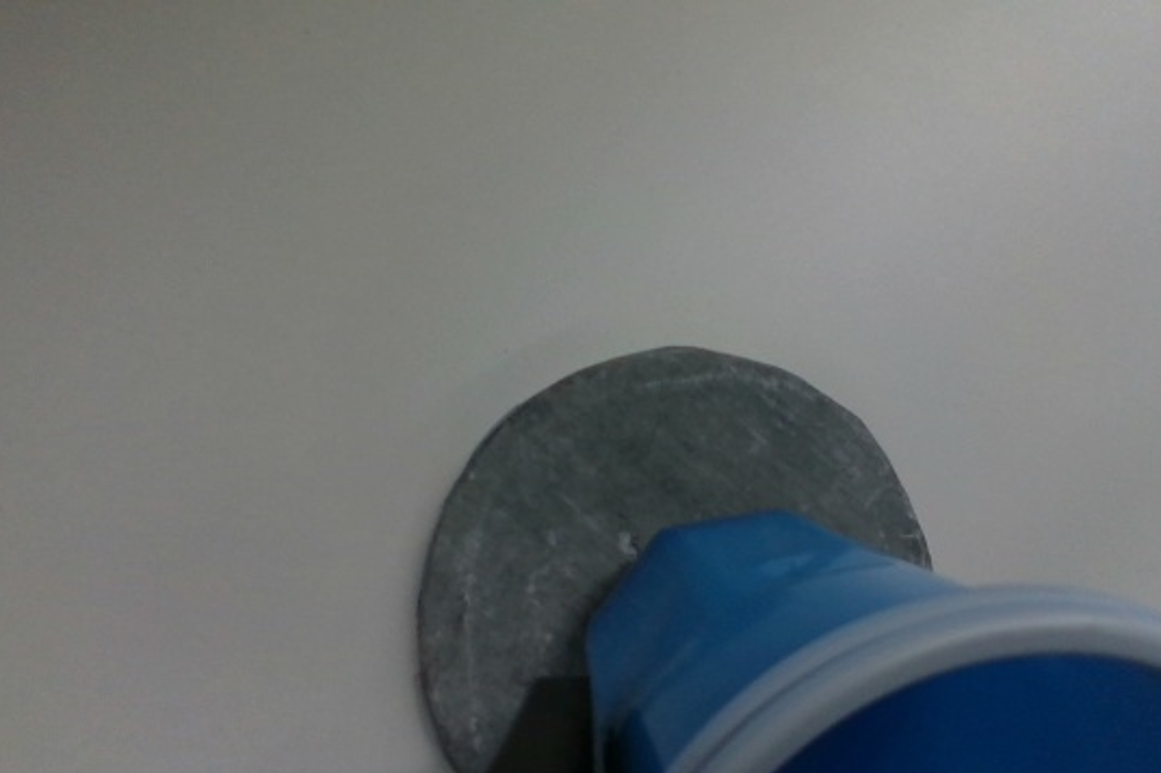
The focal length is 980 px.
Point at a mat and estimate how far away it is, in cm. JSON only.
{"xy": [611, 499], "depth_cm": 17.2}
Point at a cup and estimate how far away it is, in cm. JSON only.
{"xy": [893, 648], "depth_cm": 16.2}
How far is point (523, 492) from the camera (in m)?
0.17
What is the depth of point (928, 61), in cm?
18.8
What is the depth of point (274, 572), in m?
0.16
